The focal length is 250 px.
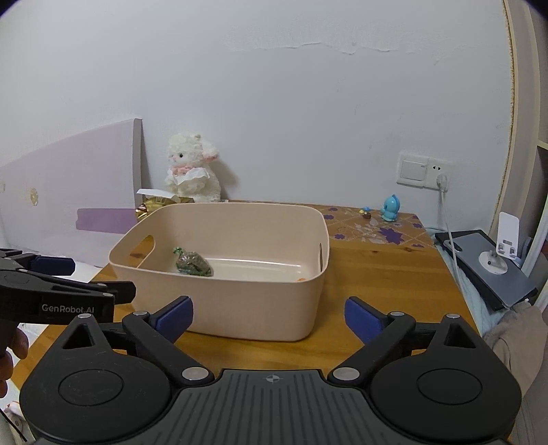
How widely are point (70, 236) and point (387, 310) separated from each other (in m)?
1.190

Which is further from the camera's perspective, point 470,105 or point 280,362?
point 470,105

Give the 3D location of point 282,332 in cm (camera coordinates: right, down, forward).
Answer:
(1.1, 11.2, 30.3)

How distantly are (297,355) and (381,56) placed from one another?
70.0 centimetres

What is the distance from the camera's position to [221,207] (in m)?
0.447

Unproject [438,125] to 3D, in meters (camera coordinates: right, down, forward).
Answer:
(0.458, -0.322, 0.548)

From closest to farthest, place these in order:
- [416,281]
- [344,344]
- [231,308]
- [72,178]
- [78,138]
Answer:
1. [231,308]
2. [344,344]
3. [416,281]
4. [78,138]
5. [72,178]

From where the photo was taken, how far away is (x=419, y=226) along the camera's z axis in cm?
61.7

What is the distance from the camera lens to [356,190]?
69.8 centimetres

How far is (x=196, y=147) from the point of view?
24.59 inches

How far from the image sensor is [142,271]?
0.898 feet

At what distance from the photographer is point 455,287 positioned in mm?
401

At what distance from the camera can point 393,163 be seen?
636 millimetres

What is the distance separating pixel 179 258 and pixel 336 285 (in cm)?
28.8

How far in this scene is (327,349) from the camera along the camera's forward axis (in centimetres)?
31.7

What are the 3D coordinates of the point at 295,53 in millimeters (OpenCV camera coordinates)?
(57, -490, 534)

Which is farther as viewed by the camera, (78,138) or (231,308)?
(78,138)

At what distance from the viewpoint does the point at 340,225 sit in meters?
0.627

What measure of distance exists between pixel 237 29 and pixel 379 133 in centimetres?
48.7

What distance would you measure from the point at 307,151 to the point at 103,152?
684mm

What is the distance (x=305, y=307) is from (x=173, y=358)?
0.231 meters

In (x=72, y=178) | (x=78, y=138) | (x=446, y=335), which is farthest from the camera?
(x=72, y=178)

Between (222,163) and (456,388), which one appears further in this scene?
(222,163)
